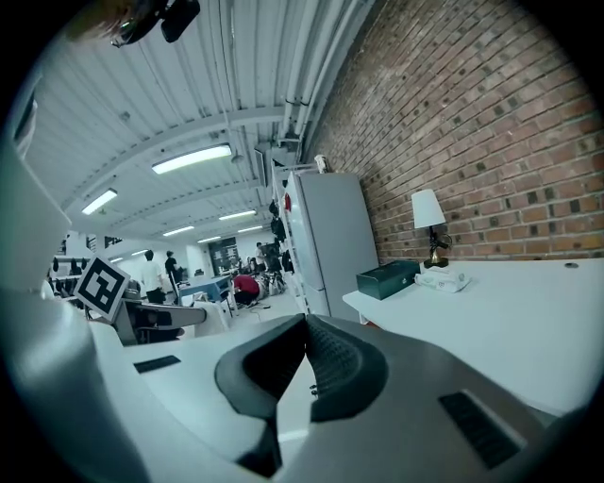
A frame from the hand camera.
The camera sees the spot at pixel (355, 116) at a depth of 100.3 centimeters.
Going straight from the spot at pixel (381, 301) to the spot at pixel (247, 167) covers 345.0 centimeters.
Along the viewing axis, the spot at pixel (247, 167) lies beyond the spot at pixel (362, 209) by 178.2 centimeters.
The spot at pixel (355, 116) and the spot at pixel (362, 209) sit about 88.2 centimeters from each other.
